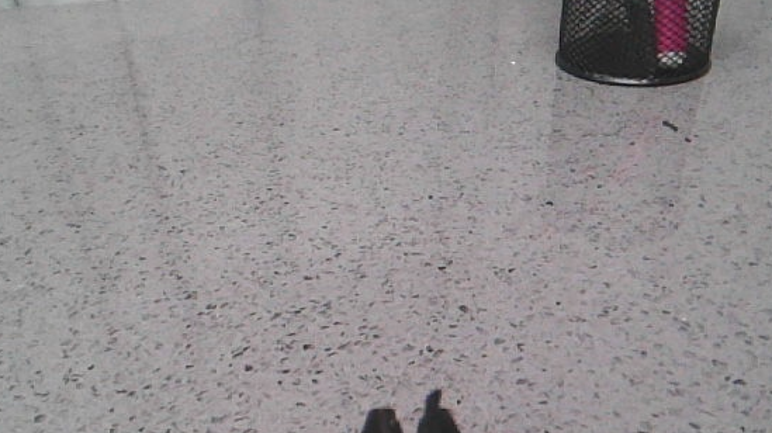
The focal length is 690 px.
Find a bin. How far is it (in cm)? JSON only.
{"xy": [643, 24], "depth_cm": 34.7}
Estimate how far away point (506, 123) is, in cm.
32.8
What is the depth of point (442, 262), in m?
0.236
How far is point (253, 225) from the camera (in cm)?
26.0
